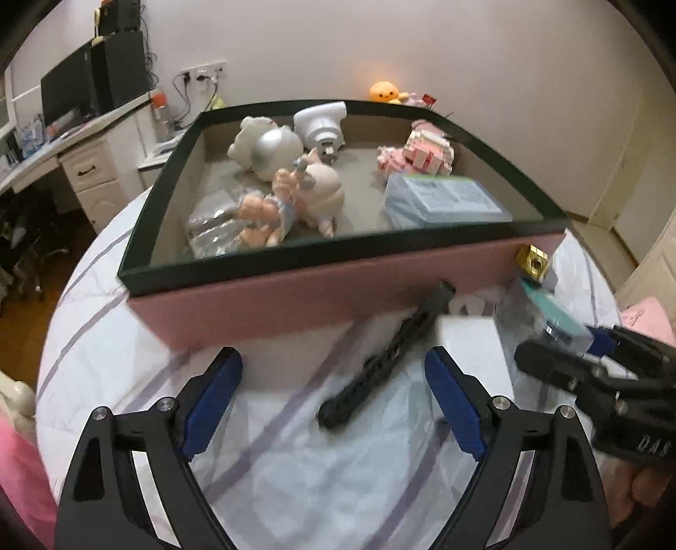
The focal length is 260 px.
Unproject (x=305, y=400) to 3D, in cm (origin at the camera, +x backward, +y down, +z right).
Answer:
(-10.9, 5.5, -1.2)

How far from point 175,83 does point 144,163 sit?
46.4 centimetres

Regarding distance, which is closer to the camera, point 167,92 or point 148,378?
point 148,378

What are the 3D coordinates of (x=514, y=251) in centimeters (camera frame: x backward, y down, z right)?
(-13.0, -1.7, 11.1)

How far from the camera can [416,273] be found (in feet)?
0.386

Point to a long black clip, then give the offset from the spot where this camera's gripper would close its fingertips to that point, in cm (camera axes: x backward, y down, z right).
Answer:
(380,360), offset (1.6, 0.3, 2.3)

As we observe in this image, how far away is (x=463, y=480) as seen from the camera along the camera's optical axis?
83 millimetres

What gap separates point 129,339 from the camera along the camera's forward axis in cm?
11.4

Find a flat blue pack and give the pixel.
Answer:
(444, 199)

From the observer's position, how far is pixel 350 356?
0.124m

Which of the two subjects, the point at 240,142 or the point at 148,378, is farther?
the point at 240,142

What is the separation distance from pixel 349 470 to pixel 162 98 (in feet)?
4.727

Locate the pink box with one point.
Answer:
(296,292)

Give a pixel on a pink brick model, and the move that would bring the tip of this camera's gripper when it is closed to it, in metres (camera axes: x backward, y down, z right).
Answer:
(423, 152), offset (-0.046, -0.132, 0.071)

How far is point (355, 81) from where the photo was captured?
101.2 cm

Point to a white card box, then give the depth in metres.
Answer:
(469, 343), 0.112 metres

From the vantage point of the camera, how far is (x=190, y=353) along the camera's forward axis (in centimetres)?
11.7

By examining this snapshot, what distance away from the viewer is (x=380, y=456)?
0.306 feet

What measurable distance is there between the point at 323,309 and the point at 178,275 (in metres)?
0.065

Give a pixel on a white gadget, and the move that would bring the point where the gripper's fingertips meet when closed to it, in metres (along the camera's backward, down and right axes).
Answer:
(321, 123), offset (-0.093, -0.186, -0.010)

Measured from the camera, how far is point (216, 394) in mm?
84

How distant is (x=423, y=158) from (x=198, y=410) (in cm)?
21.0

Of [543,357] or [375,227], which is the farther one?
[375,227]
